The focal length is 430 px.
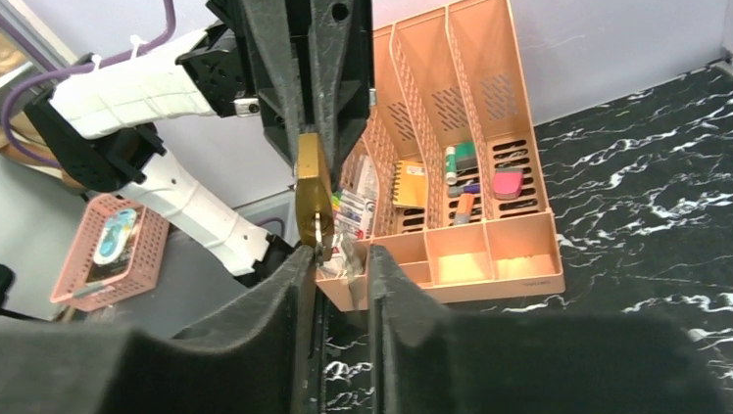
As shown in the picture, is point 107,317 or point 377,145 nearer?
point 377,145

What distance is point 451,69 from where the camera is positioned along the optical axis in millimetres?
667

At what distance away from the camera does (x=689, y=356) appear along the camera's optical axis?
1.27 inches

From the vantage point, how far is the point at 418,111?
0.679 meters

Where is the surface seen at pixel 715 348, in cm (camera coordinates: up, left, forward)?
(-14.8, -36.3, 44.1)

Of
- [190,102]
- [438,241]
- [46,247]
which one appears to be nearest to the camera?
[190,102]

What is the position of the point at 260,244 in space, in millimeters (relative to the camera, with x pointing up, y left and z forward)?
(-51, 148, 589)

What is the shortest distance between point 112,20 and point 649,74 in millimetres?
914

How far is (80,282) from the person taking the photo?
0.912 metres

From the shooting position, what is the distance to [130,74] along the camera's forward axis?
1.192 ft

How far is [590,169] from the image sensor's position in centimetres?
65.3

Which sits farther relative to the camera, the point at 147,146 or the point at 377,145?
the point at 377,145

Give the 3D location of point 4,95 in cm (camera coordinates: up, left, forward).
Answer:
(21.7, 70.3, 80.7)

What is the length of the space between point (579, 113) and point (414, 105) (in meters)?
0.316

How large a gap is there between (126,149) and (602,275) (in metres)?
0.586

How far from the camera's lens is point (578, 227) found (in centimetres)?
59.6

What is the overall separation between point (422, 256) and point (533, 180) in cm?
22.9

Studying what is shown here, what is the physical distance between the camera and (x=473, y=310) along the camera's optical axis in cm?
56.9

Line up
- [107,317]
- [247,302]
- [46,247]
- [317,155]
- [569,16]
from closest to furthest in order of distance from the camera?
[247,302] < [317,155] < [569,16] < [107,317] < [46,247]

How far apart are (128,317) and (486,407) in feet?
3.243

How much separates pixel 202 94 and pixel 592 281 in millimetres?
499

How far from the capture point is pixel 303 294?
0.120 m

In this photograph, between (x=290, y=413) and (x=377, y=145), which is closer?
(x=290, y=413)
